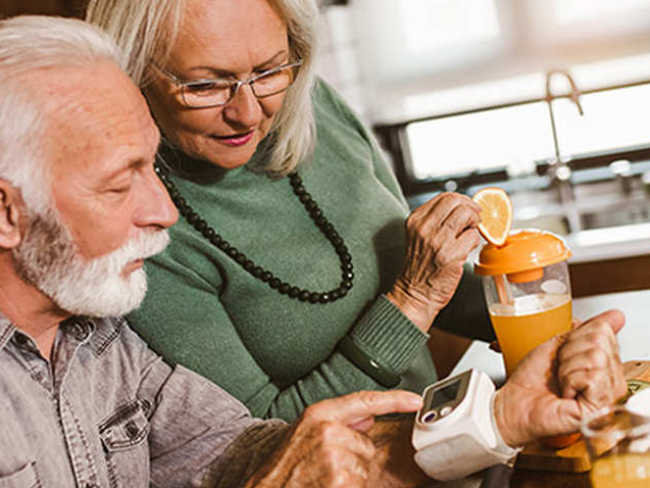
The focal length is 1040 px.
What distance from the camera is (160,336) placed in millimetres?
1525

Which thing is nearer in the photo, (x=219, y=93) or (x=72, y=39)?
(x=72, y=39)

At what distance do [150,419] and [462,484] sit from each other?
0.45 metres

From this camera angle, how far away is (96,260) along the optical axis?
1.29 meters

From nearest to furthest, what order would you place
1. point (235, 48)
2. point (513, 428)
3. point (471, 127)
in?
point (513, 428), point (235, 48), point (471, 127)

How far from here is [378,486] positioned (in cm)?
124

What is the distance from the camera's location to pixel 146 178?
1.33 meters

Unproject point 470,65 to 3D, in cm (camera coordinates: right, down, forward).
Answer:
(55, -66, 391)

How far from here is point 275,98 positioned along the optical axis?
1680 mm

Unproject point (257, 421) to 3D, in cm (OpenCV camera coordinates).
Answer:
(-9, 25, 146)

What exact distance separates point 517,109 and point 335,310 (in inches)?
93.3

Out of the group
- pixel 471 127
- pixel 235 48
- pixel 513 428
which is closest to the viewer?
pixel 513 428

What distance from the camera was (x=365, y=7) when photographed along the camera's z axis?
4.00 metres

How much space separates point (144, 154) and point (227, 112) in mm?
344

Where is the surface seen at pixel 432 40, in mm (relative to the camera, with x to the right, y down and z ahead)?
(404, -767, 3950)

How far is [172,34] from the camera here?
1.57 m

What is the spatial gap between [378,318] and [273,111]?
38cm

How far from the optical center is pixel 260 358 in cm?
169

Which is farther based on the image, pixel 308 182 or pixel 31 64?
pixel 308 182

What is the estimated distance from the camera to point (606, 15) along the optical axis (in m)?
3.66

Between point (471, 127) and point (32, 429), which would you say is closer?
point (32, 429)

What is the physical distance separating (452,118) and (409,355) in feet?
8.08

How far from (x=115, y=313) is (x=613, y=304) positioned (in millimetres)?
952
